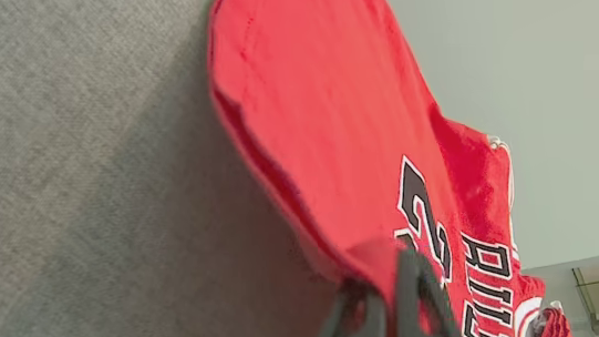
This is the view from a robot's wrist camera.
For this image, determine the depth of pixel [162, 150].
16.5 centimetres

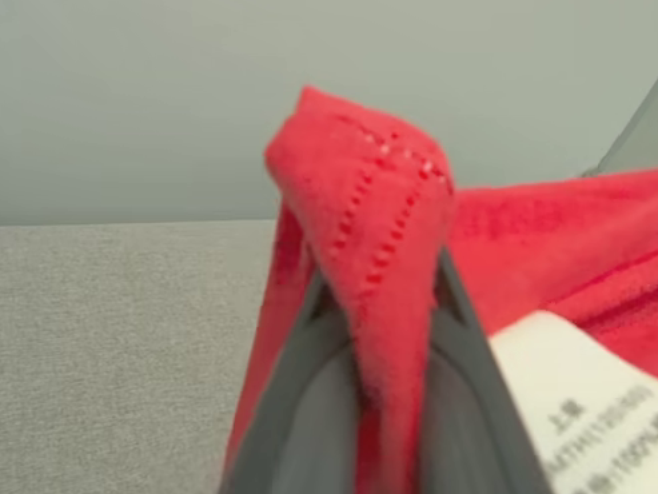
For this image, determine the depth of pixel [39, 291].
39.4 centimetres

